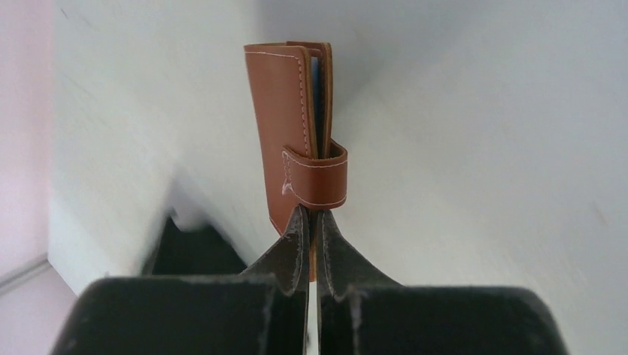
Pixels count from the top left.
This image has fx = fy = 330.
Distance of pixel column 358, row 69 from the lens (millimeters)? Approximately 165 millimeters.
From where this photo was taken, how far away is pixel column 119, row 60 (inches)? 10.8 inches or so.
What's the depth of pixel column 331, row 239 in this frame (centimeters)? 10.3 centimeters from the camera.
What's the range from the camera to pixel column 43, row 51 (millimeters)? It's roughly 330 millimeters from the lens.
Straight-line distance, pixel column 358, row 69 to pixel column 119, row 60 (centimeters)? approx 22.2 centimeters
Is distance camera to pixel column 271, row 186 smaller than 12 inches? Yes
